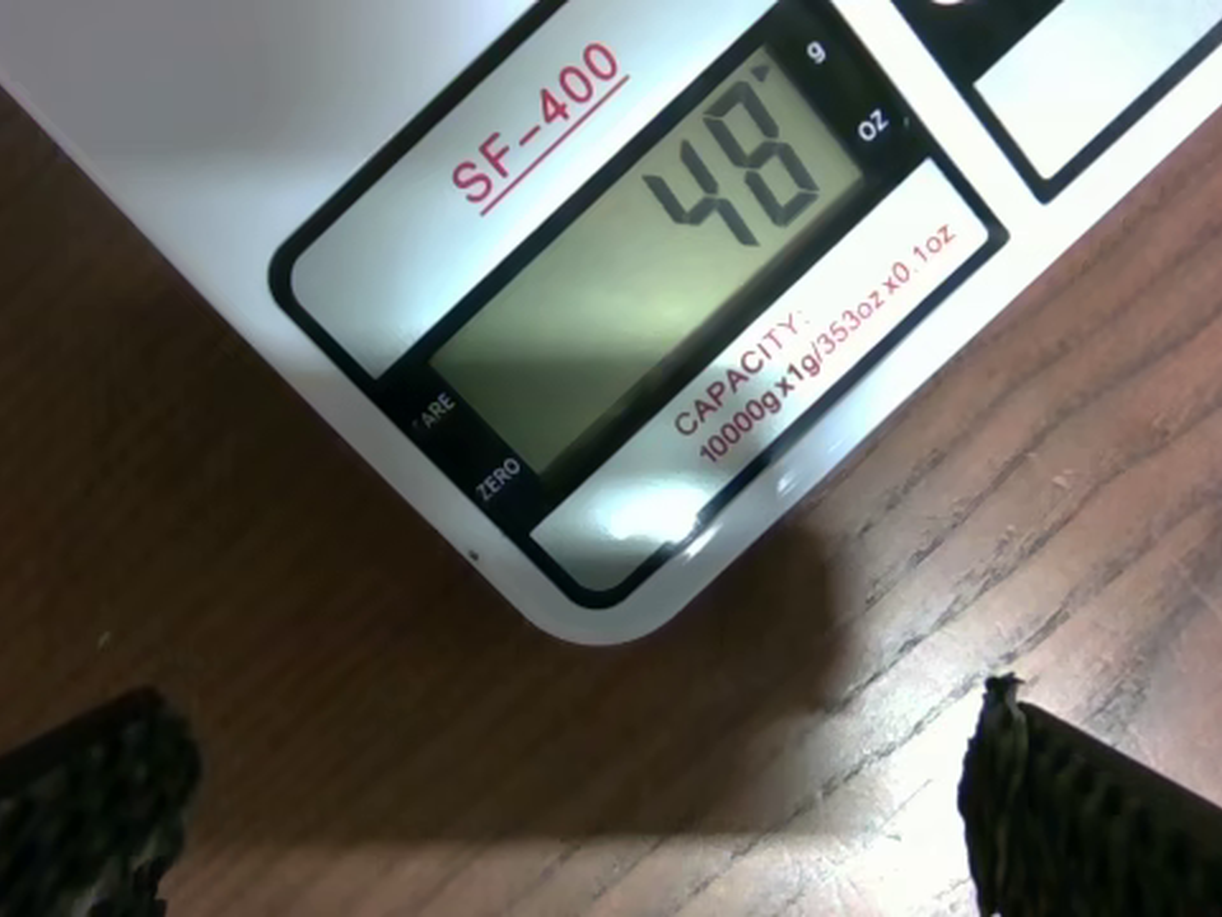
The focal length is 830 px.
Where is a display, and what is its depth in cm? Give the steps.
Location: (640, 278)
Edge pixels: (489, 423), (818, 115)
Apparent span = √((818 − 489)² + (423 − 115)²) = 451 px
Real span ≈ 5.2 cm
Depth = focal length × real span ÷ apparent span = 830 × 5.2 ÷ 451 = 9.6 cm
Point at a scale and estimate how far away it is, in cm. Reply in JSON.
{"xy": [607, 238], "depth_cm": 9.4}
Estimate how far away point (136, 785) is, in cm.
8.5
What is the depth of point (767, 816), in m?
0.119
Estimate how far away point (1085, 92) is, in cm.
9.7
